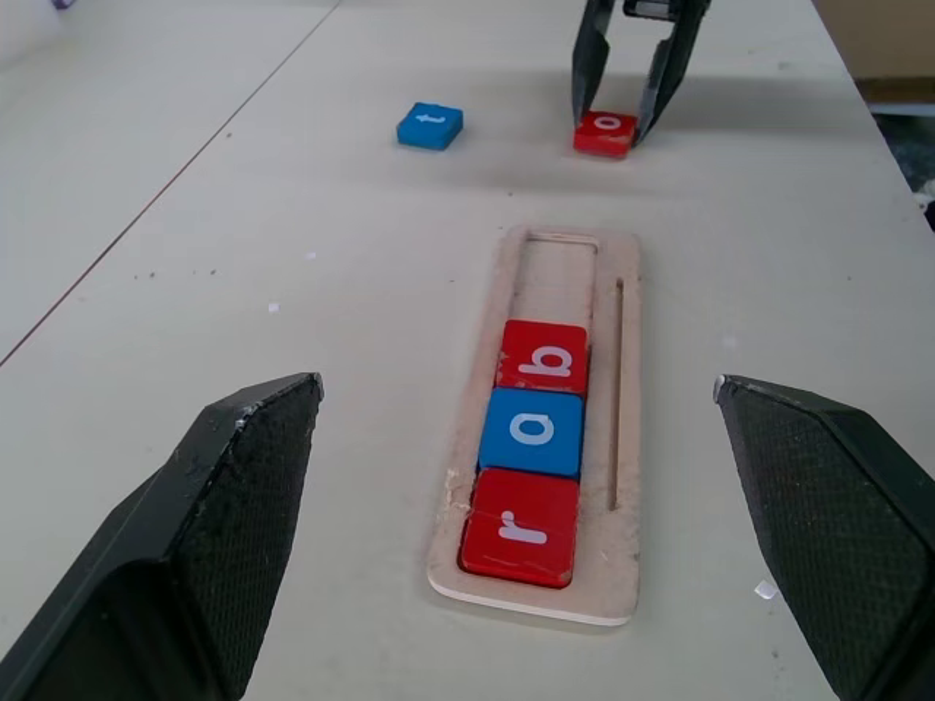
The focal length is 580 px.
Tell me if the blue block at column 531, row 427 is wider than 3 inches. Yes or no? no
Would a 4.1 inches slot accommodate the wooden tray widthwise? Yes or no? yes
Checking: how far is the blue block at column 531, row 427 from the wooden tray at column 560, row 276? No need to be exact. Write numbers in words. three inches
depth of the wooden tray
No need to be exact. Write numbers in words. ten inches
